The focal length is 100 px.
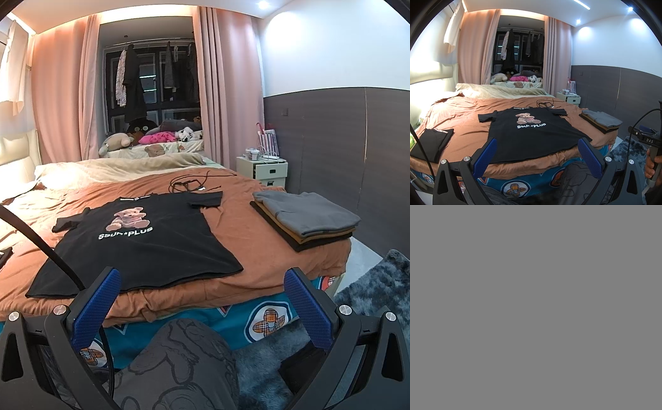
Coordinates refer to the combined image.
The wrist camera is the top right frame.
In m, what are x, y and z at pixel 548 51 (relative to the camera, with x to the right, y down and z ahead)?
(0.239, -1.188, 1.752)

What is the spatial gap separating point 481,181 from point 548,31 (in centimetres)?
237.8

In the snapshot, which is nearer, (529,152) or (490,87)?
(529,152)

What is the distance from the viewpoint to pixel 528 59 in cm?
262.7

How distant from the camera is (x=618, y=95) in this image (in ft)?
3.81

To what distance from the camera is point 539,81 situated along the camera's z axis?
2.17m

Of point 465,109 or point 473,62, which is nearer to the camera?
point 465,109

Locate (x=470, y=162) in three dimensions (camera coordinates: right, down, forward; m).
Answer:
(-0.057, 0.047, 0.060)

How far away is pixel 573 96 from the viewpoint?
1.92 m

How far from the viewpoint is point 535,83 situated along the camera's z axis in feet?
6.80

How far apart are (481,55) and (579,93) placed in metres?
2.19

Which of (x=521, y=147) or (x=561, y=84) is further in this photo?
(x=561, y=84)

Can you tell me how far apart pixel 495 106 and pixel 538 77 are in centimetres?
153.2

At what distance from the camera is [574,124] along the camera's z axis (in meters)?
0.69

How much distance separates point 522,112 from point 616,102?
4.889 ft

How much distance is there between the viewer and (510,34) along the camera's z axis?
169.4cm

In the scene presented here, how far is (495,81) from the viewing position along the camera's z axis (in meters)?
1.74
